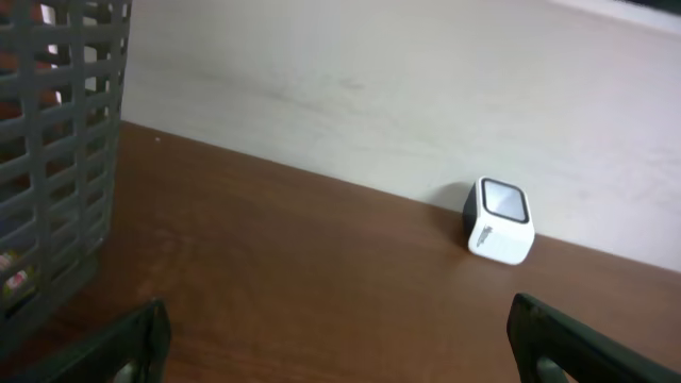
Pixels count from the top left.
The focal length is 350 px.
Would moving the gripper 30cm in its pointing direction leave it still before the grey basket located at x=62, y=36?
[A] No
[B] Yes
A
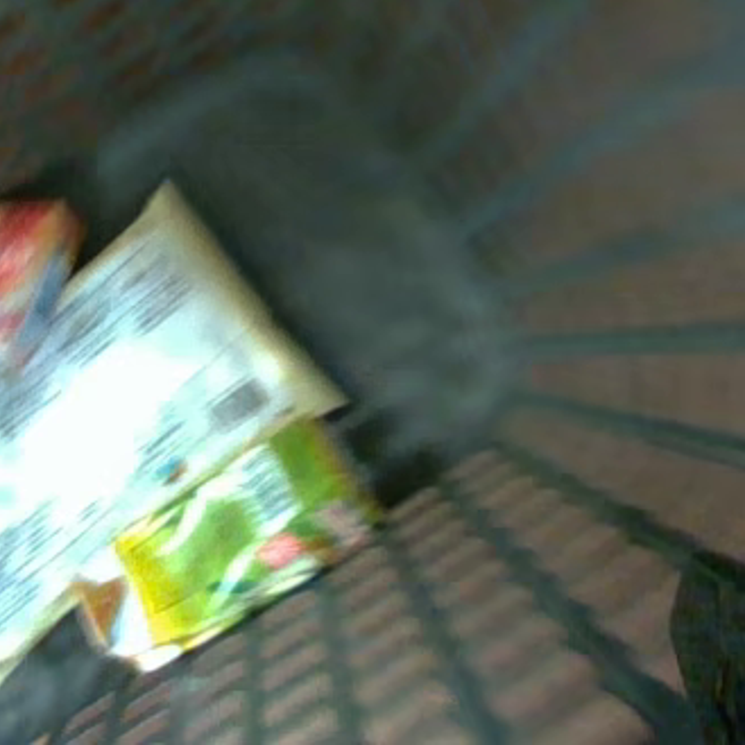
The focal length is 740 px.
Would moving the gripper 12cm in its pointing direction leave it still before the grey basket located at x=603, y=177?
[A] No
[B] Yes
B
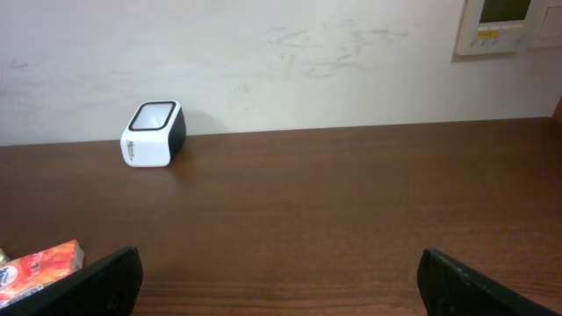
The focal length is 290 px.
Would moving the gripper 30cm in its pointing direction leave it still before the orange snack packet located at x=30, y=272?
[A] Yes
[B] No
B
